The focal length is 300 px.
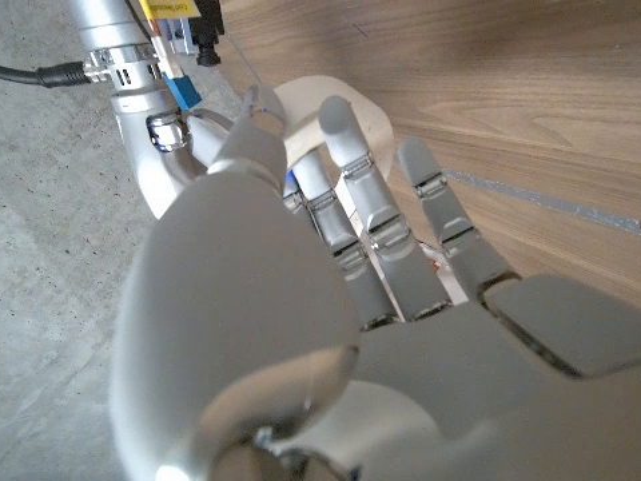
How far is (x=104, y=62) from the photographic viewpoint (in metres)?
0.202

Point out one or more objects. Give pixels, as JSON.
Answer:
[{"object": "tape roll", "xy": [315, 100]}]

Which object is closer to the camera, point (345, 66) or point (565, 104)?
point (565, 104)

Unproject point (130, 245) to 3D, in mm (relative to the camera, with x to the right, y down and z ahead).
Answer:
(-536, 13, 835)

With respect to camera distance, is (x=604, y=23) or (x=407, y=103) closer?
(x=604, y=23)

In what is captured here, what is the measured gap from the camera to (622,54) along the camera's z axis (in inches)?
7.65

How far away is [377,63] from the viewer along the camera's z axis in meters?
0.358

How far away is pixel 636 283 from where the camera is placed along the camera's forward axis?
1.066 feet

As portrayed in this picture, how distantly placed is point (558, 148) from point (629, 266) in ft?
0.512

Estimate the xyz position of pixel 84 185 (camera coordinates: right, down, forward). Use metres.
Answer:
(-0.575, -0.124, 0.727)

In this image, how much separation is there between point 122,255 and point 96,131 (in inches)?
12.03

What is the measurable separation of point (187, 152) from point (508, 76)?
272 mm

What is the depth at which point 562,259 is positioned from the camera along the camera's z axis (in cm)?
38.2

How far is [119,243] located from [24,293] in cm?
22.9

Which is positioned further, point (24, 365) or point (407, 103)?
point (24, 365)

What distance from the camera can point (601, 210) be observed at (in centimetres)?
29.0

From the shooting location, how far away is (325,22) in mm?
370

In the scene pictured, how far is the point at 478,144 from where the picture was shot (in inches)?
13.42
